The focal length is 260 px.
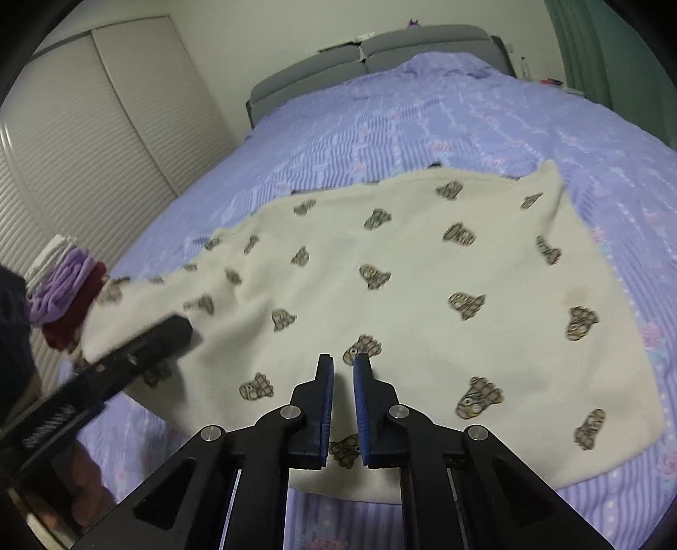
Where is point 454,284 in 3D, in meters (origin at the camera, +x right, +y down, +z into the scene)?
(0.065, -0.004, 0.142)

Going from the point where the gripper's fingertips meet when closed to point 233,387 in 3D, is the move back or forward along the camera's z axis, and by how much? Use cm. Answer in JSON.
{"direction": "forward", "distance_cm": 2.1}

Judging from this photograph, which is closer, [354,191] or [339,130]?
[354,191]

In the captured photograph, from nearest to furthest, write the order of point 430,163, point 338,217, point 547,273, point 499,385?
point 499,385 < point 547,273 < point 338,217 < point 430,163

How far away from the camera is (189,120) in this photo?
145.5 cm

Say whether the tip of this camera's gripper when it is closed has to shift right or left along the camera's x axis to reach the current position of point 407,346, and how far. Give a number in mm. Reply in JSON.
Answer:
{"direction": "right", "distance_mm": 33}

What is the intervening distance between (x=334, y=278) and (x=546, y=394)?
0.149 m

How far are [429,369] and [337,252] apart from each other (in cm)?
10.9

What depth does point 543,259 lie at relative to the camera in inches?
5.13

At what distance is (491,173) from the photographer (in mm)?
199

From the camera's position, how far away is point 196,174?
161.1cm

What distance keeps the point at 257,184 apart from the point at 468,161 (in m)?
0.319

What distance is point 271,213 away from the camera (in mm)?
250

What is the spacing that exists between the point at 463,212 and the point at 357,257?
0.086 metres

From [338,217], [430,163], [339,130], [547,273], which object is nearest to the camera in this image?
[547,273]

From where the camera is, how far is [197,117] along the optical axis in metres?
1.523

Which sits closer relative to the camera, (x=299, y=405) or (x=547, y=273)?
(x=299, y=405)

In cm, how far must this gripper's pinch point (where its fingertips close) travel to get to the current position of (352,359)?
1.0

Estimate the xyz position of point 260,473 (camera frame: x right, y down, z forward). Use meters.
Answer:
(-0.021, 0.046, 0.051)

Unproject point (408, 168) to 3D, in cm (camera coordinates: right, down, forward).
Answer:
(7.1, -13.1, 25.1)

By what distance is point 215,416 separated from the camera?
0.138m

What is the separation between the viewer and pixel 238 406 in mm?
142

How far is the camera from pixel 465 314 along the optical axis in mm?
128

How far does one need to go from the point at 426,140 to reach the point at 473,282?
25.5 cm

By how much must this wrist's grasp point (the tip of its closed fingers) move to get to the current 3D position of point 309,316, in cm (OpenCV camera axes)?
(-2.3, -2.0, 3.9)

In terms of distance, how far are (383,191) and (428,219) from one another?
0.054 meters

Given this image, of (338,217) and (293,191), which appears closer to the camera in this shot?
(338,217)
